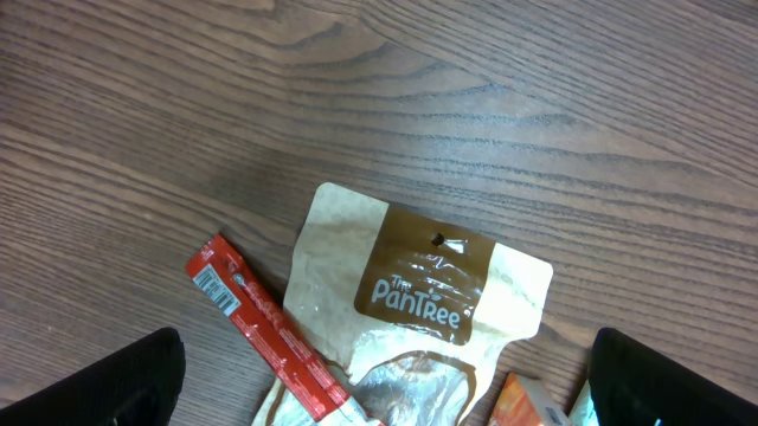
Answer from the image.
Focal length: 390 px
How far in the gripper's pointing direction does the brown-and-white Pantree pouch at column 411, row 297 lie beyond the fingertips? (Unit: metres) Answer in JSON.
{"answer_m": 0.106}
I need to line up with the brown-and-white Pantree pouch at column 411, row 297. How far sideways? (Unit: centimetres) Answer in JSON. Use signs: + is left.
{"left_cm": -1.9}
